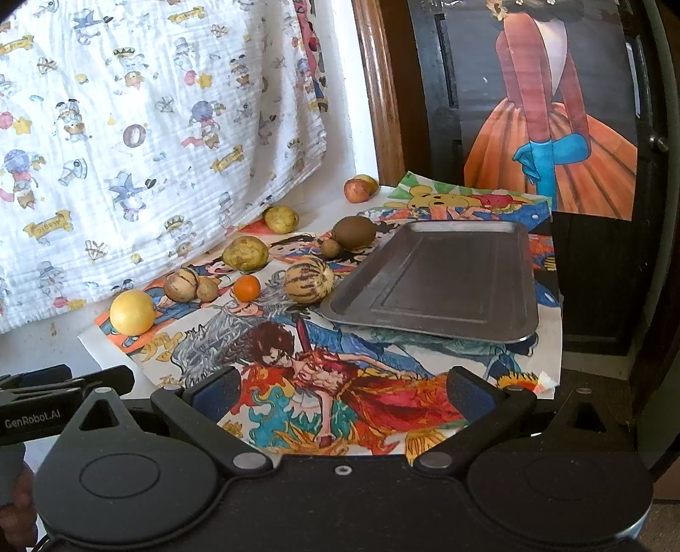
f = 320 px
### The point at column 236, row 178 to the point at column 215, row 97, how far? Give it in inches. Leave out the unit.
5.9

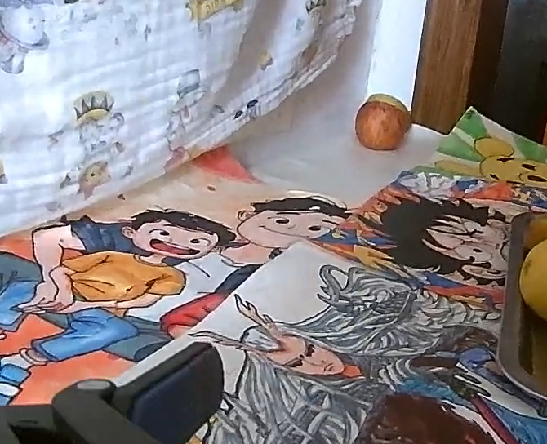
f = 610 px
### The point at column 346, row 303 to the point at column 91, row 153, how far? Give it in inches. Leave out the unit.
7.2

